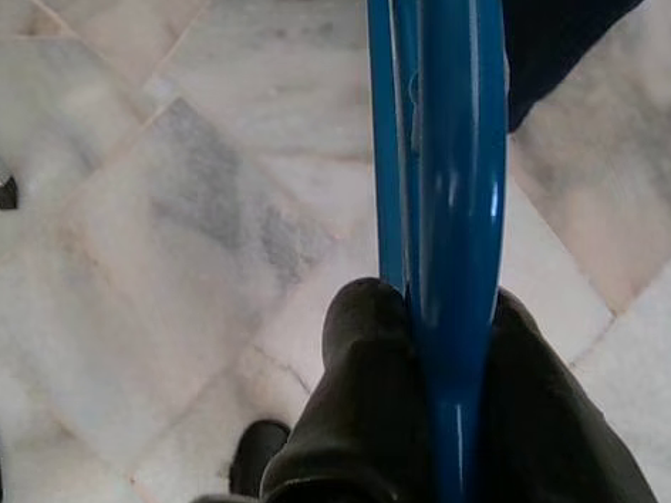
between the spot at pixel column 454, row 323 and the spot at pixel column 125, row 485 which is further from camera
the spot at pixel column 125, row 485

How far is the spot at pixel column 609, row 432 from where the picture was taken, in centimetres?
6.2 cm

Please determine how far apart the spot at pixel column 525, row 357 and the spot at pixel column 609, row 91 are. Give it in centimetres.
76.6 cm

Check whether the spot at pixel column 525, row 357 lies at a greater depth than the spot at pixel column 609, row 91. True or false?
false

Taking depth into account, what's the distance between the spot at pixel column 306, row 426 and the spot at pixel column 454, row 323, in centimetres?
2.0 cm

